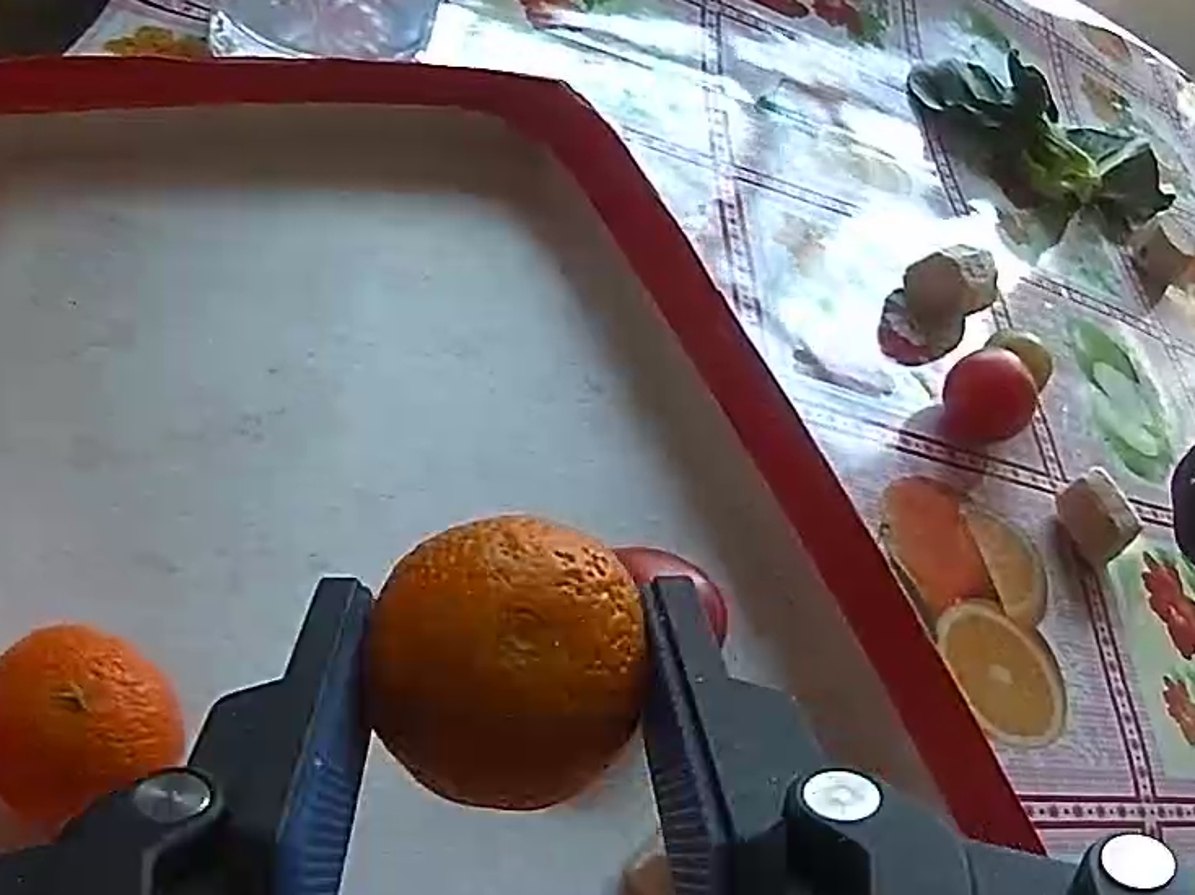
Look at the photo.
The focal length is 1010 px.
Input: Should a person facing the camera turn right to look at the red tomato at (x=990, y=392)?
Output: no
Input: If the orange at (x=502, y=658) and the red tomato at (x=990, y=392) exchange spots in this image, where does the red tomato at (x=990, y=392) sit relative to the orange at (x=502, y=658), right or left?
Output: left
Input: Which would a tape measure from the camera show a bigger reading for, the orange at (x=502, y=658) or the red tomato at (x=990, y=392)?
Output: the red tomato
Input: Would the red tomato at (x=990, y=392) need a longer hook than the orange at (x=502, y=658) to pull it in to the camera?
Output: yes
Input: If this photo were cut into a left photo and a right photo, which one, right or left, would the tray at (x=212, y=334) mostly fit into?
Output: left
